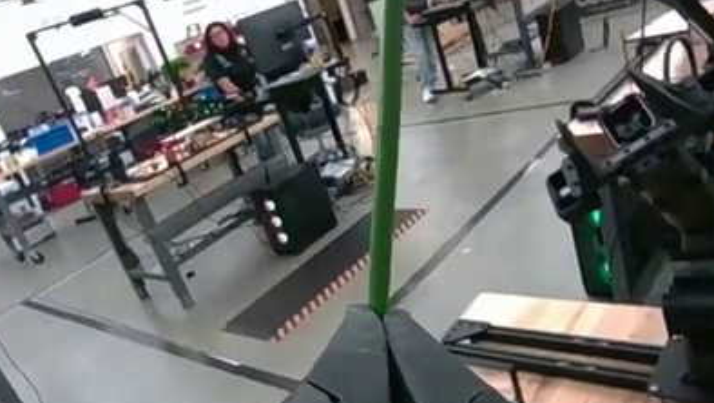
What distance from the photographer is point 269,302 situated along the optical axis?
3292 millimetres

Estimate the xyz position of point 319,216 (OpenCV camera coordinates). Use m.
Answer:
(-0.251, 0.106, 3.883)

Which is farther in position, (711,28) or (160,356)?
(160,356)

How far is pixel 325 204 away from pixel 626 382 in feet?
10.51

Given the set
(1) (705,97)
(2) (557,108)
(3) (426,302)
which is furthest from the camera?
(2) (557,108)

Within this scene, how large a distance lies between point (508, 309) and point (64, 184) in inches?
228.74

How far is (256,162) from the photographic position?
419.4 cm

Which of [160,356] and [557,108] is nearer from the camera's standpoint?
[160,356]

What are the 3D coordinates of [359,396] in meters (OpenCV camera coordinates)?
(0.000, 0.024, 0.070)

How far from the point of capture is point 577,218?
0.59m

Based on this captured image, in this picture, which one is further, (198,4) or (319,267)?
(198,4)

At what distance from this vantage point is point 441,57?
587.9 cm

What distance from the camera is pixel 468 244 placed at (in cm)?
317.3

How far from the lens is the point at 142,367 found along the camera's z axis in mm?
3049

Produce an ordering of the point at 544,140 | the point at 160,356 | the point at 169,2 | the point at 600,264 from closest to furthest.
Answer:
the point at 600,264
the point at 160,356
the point at 544,140
the point at 169,2

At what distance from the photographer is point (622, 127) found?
1.998ft

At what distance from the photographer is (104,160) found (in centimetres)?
372.2

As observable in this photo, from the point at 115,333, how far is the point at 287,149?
184.7 centimetres

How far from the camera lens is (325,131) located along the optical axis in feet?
16.46

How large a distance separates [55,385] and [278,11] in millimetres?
2899

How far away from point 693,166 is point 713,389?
289 millimetres

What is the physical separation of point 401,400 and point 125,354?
3523mm

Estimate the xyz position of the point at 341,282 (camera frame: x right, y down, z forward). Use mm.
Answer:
(-90, 448, 3227)
